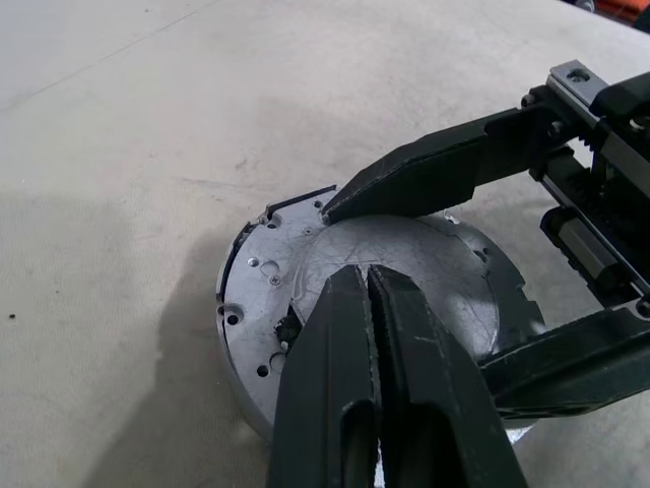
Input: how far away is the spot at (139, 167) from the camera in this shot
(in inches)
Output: 7.1 in
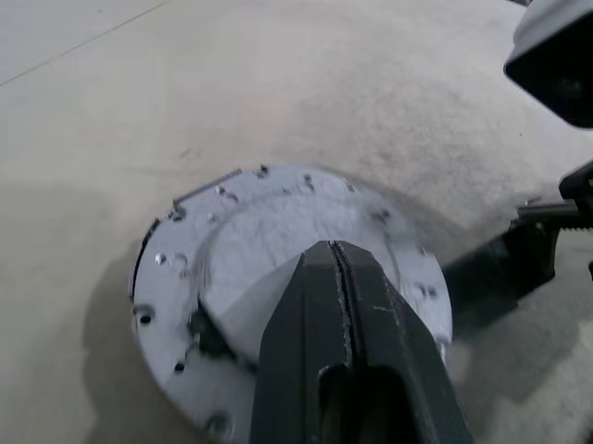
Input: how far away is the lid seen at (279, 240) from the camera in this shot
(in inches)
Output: 4.3 in
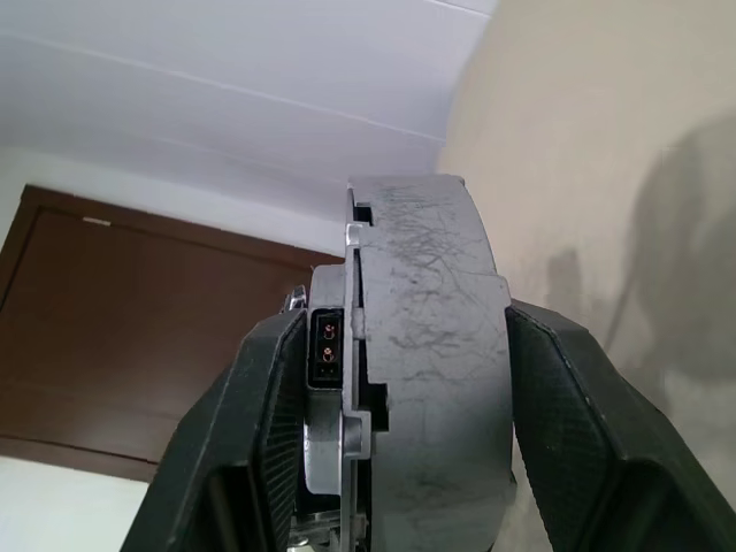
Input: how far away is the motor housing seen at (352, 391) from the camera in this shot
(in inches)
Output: 3.2 in
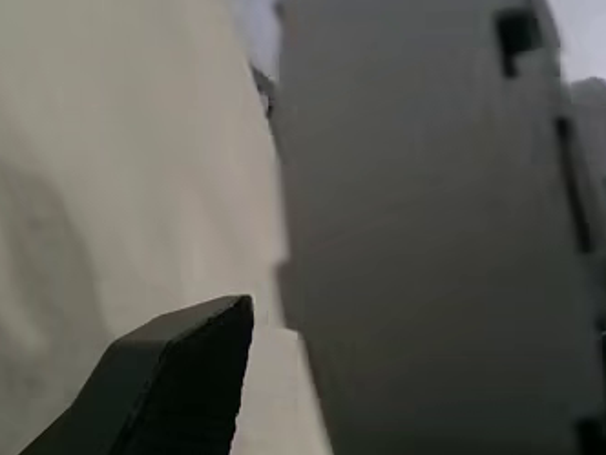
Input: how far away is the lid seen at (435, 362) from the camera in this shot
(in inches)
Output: 3.0 in
